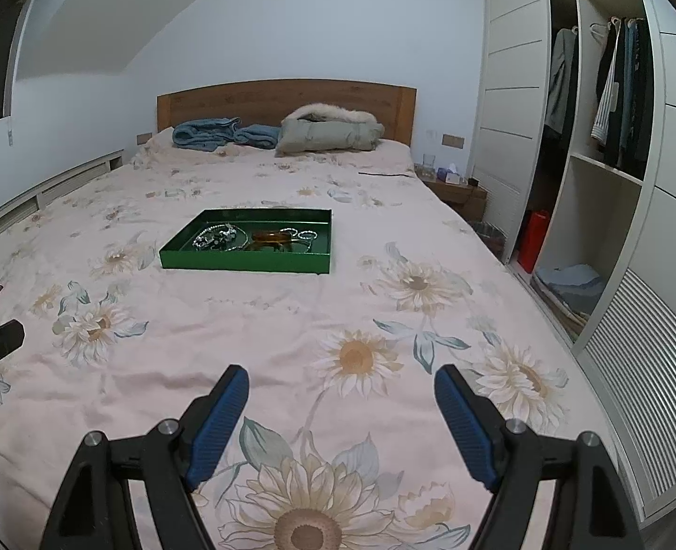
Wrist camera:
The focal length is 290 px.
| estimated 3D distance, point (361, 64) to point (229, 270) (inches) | 70.7 |
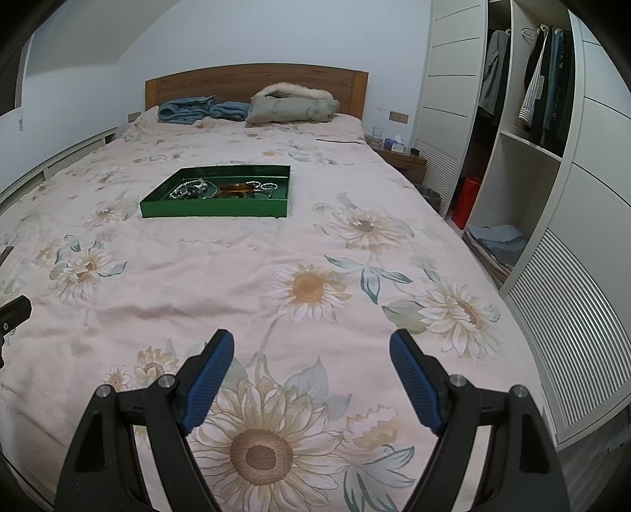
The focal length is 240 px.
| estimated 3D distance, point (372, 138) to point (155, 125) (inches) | 64.4 |
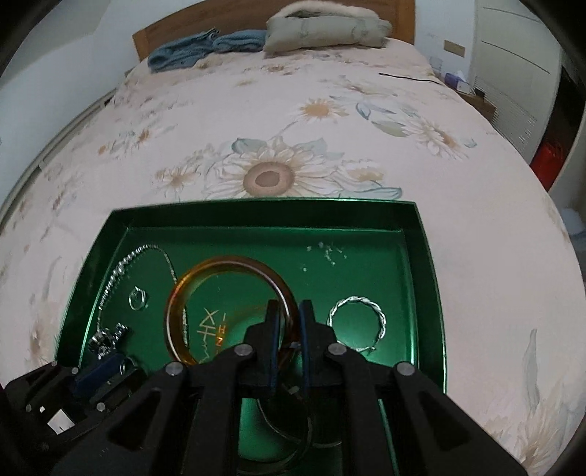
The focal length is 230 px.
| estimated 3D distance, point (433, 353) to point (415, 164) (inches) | 8.4 |
